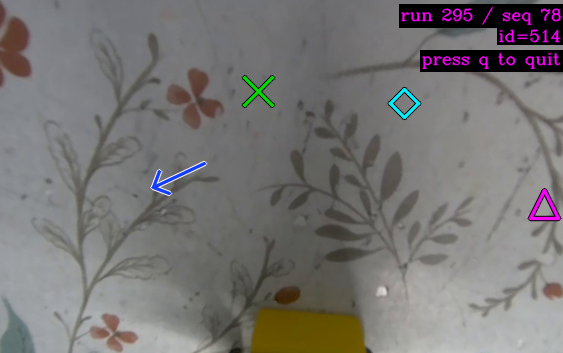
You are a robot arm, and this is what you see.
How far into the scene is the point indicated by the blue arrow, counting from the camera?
3.3 in.
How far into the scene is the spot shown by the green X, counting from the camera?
2.9 in.
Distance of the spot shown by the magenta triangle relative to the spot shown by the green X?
3.0 in.
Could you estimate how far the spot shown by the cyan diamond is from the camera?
2.8 in.
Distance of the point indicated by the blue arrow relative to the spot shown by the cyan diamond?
2.6 in.
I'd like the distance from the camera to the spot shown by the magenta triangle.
2.9 in.
